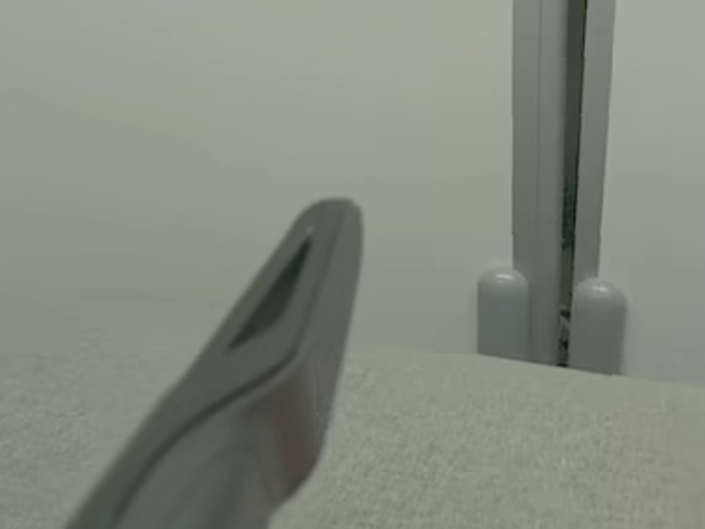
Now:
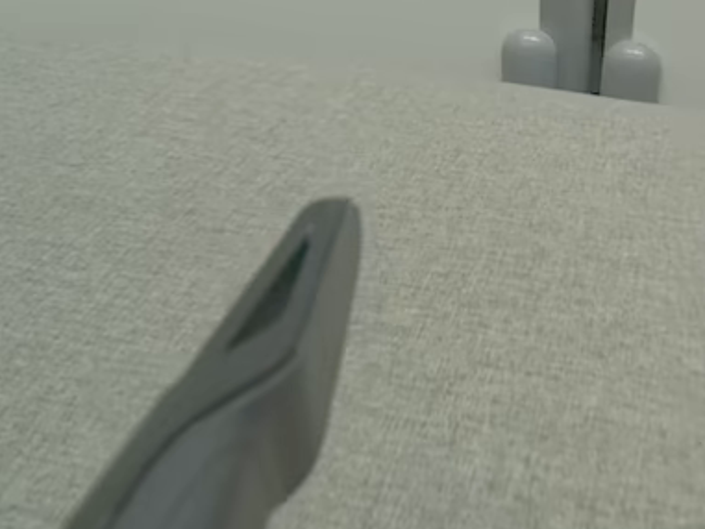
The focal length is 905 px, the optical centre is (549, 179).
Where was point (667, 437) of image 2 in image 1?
out of view
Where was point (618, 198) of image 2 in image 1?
[570, 497]
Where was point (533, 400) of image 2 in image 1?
out of view
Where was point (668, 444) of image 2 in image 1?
out of view
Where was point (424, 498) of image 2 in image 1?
out of view
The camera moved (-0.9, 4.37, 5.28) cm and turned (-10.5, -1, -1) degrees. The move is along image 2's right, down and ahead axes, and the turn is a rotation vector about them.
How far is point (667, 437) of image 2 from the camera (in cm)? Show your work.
In image 1: out of view, so can't triangulate
Depth ~ 18.1 cm
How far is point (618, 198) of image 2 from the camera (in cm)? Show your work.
In image 1: (570, 497)
Lens distortion: small
Without the rotation = (570, 497) rotated by (10.5, 1, 1) degrees = (581, 321)
Shift in y = 321 - 198 = 123 px
Pixels from centre = 321 - 179 = 142 px
Depth = (focal length * move down - pixels from centre * move ahead) / shift = (905 * 4.37 - 142 * 5.28) / 123 = (3954.85 - 749.76) / 123 = 3205.09 / 123 = 26.1 cm
